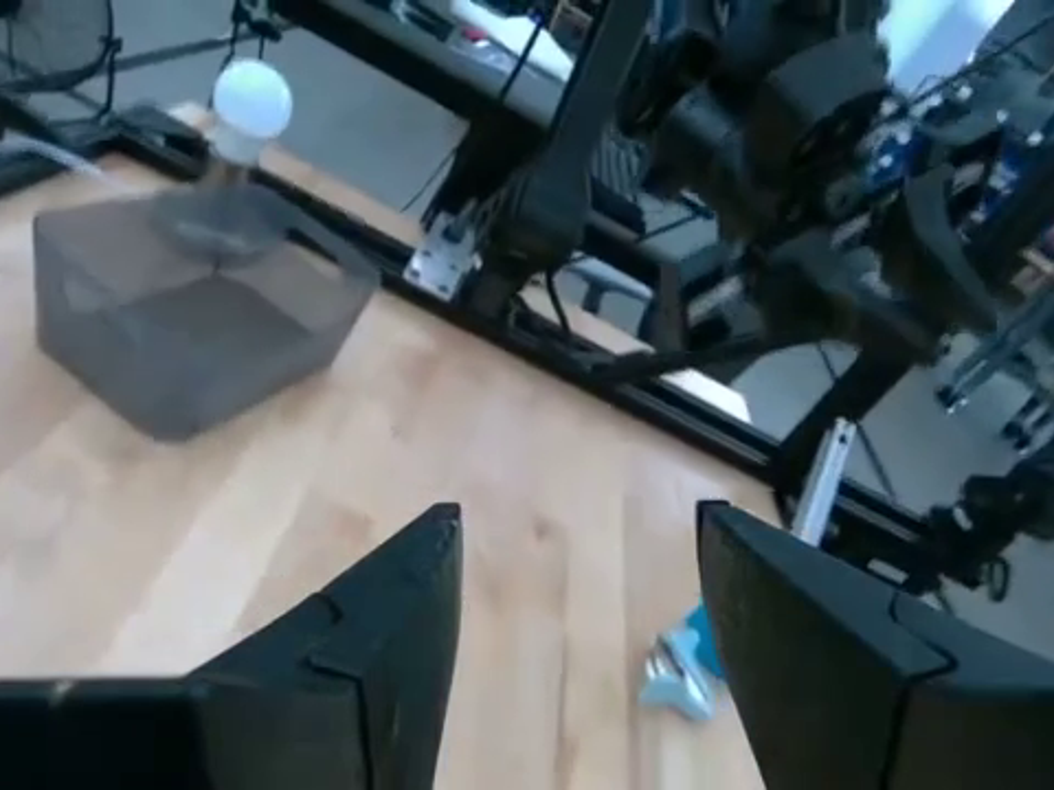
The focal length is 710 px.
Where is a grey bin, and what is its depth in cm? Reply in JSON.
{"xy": [194, 310], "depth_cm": 52.4}
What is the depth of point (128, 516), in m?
0.377
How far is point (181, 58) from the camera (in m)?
2.971
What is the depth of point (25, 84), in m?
2.097
